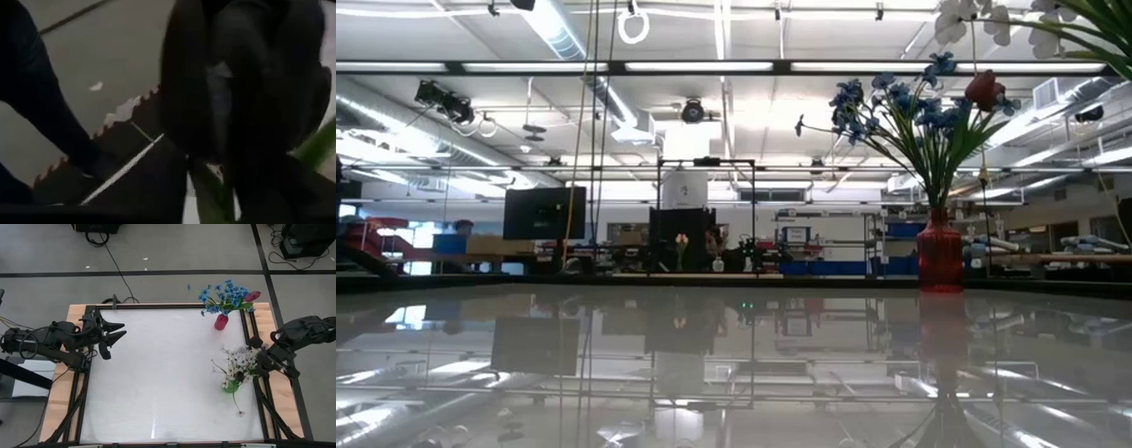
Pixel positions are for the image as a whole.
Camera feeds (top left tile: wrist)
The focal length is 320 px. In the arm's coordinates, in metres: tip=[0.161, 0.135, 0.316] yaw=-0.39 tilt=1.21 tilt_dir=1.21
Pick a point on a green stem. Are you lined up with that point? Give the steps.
Green stem: at (208, 200)
Where the gripper would land if lowered straight down: (211, 138)
Gap right in the image ≈ -0.001 m
Gap up in the image ≈ -0.018 m
Image right, in the arm's axes = (cos(yaw), sin(yaw)) = (cos(-0.39), sin(-0.39)) = (0.925, -0.380)
Image up, in the arm's axes = (-sin(yaw), cos(yaw)) = (0.380, 0.925)
Move = gap right × image right + gap up × image up = -0.001 × (0.925, -0.380) + (-0.018) × (0.380, 0.925) = (-0.008, -0.016) m
Goal = tip + move = (0.161, 0.135) + (-0.008, -0.016) = (0.153, 0.119) m
Length of the move = √((-0.008)² + (-0.016)²) = 0.018 m
Lined up (within 0.02 m)? 0.018 < 0.02, so yes
